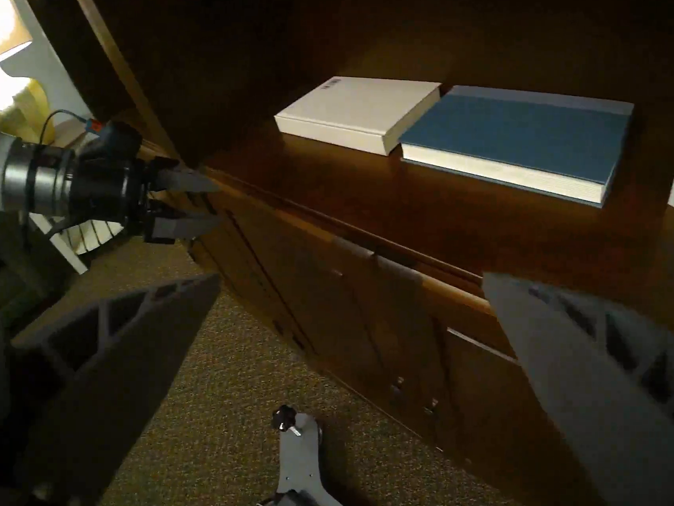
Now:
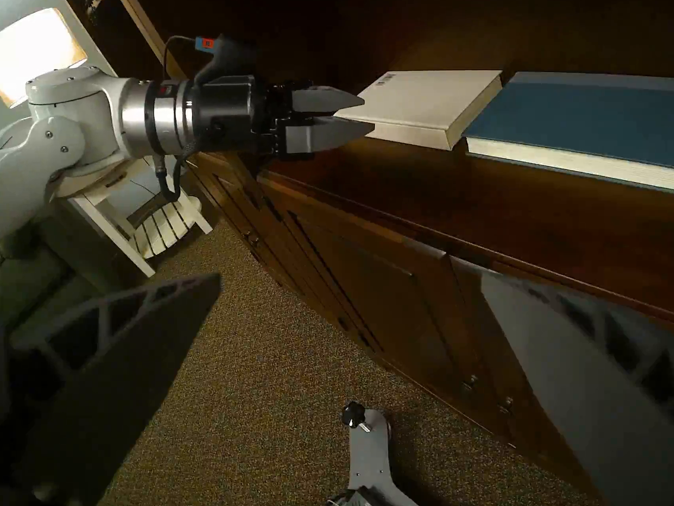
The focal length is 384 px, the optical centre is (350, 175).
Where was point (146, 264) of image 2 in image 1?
[78, 260]
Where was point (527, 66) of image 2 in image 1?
[464, 80]
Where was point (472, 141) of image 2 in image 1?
[407, 147]
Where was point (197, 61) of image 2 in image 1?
[140, 50]
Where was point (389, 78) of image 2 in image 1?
[334, 83]
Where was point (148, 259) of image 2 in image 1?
[80, 255]
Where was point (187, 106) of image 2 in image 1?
moved
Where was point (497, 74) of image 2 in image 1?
[436, 86]
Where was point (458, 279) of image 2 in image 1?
[384, 279]
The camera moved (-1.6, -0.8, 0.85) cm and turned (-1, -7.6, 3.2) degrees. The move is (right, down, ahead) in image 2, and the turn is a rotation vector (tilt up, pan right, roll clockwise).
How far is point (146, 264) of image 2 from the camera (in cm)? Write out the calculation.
Same point in image 1: (78, 260)
Lens distortion: too large to triangulate
Depth ≈ 198.7 cm
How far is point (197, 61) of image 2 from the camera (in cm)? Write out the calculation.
Same point in image 1: (140, 50)
Lens distortion: too large to triangulate
Depth ≈ 59.3 cm
